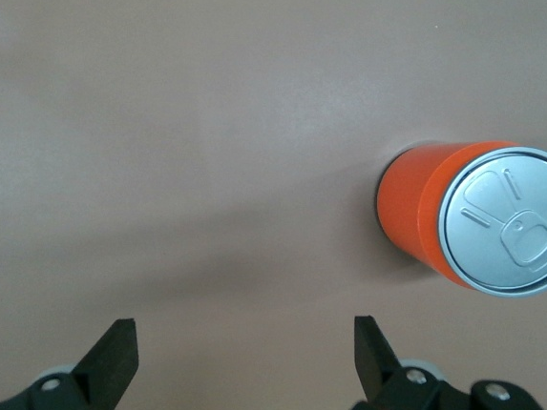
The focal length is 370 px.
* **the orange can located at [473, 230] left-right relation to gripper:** Right.
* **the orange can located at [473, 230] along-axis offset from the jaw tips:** 23.1 centimetres.
